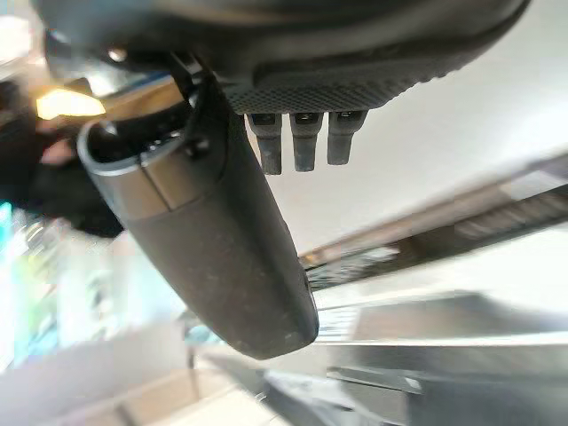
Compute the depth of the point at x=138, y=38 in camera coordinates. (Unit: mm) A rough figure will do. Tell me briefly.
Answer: Somewhere near 46 mm.
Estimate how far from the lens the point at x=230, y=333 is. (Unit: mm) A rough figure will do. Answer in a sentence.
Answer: Its depth is about 86 mm.
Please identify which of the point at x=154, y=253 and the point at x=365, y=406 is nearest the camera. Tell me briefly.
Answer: Should be the point at x=154, y=253.
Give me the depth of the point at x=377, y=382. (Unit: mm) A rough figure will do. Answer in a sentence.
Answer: The point at x=377, y=382 sits about 207 mm away.
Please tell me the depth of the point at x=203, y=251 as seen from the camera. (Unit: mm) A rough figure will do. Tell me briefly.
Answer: About 64 mm from the camera.
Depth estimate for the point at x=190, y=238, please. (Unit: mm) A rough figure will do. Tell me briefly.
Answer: Estimated at 61 mm.
